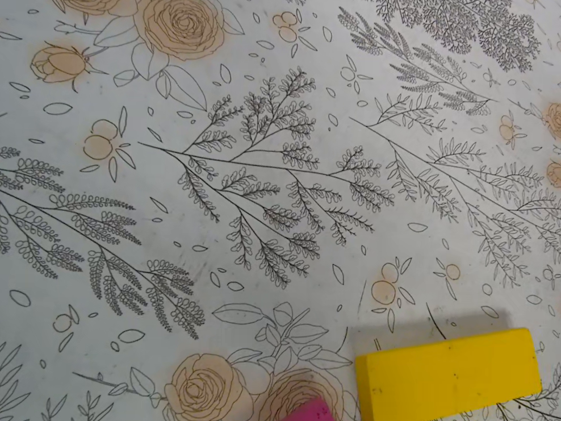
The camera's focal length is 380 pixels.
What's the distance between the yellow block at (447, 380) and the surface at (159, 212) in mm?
approx 142 mm
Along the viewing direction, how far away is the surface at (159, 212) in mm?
Somewhere near 173 mm.
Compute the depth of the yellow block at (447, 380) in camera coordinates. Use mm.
It's roughly 156 mm from the lens.
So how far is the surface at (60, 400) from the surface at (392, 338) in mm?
roughly 132 mm
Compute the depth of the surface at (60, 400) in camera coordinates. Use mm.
Depth: 148 mm.
